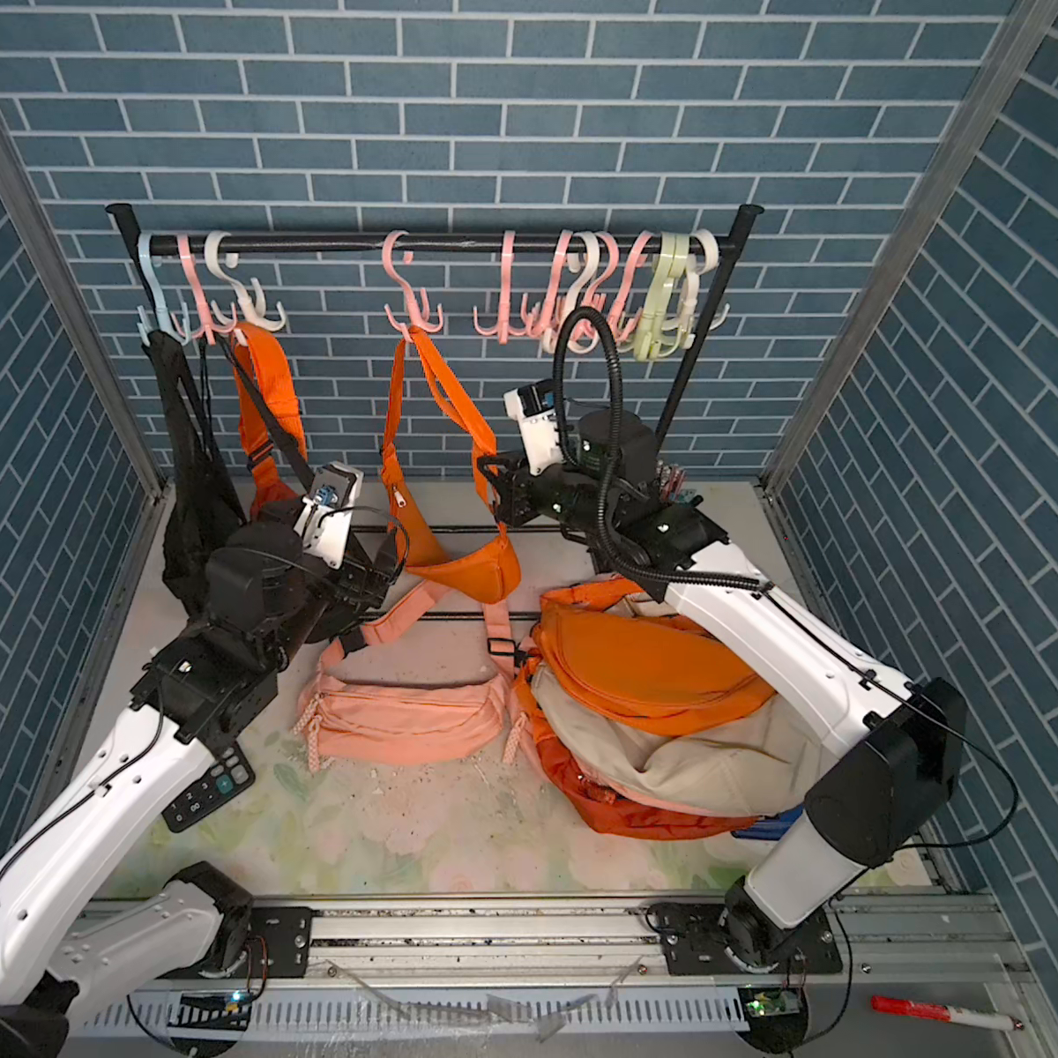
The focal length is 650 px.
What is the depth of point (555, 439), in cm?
66.3
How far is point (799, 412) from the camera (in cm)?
114.8
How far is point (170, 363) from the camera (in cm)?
70.9
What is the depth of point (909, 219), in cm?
88.1
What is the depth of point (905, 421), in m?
0.927
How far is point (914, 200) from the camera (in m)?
0.870
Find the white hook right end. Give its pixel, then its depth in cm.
(704, 249), 65.6 cm
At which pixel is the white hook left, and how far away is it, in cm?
(246, 310), 72.6 cm
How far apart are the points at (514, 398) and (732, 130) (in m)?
0.488
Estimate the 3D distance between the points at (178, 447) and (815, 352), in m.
0.994
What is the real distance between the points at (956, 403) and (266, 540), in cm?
88.4
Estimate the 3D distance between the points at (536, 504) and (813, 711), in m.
0.313
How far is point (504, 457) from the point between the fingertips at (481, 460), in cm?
5.9
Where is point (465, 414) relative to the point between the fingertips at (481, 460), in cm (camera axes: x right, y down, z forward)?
-2.1, -4.8, -3.3
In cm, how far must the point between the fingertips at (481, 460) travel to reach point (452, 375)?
10.4
